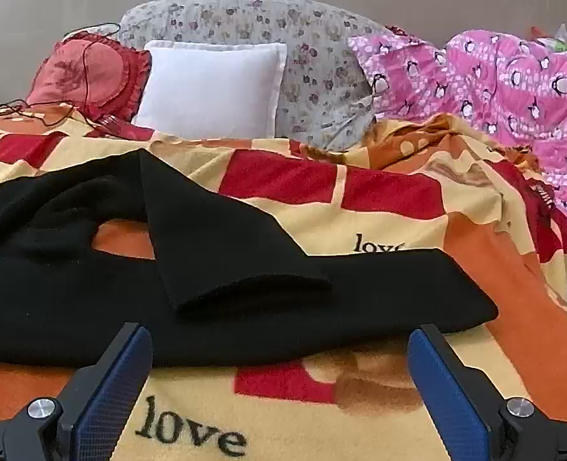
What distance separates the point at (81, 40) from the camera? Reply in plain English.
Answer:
The depth is 93.8 cm.
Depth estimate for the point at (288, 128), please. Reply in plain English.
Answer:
101.6 cm or so.
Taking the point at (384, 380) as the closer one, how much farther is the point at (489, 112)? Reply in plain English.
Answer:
Estimated 83.2 cm.
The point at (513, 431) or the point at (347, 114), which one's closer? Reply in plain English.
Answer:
The nearer one is the point at (513, 431).
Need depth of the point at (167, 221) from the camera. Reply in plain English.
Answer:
The camera is 30.2 cm from the point at (167, 221).
